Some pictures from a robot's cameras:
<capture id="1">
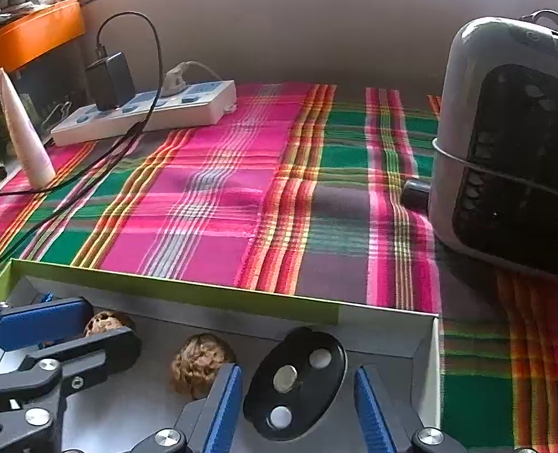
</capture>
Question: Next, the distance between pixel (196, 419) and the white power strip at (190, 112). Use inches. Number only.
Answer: 12.2

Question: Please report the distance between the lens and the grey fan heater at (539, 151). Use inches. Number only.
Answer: 4.4

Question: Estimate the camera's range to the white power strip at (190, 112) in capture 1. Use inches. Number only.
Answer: 12.9

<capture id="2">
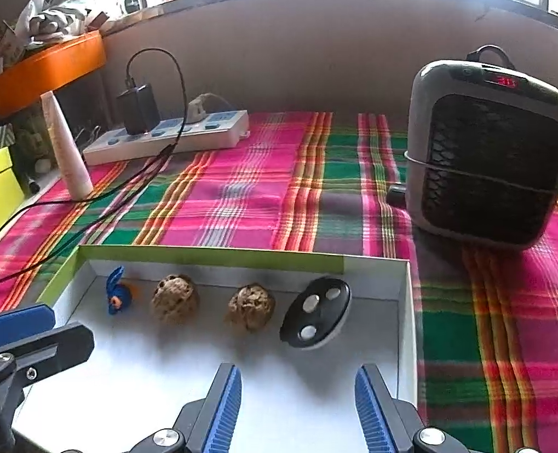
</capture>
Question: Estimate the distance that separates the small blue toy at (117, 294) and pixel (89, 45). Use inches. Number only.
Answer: 20.6

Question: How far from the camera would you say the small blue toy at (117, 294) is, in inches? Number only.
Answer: 8.2

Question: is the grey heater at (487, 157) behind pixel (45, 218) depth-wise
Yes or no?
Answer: No

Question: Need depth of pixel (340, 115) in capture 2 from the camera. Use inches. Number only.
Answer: 18.6

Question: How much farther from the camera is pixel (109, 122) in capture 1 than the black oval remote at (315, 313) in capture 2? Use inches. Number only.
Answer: 7.0

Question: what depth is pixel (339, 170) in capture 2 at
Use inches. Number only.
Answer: 13.3

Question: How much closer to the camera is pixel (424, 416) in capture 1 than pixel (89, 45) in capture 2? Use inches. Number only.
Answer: 15.0

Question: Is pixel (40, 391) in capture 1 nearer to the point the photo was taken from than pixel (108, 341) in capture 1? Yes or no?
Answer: Yes

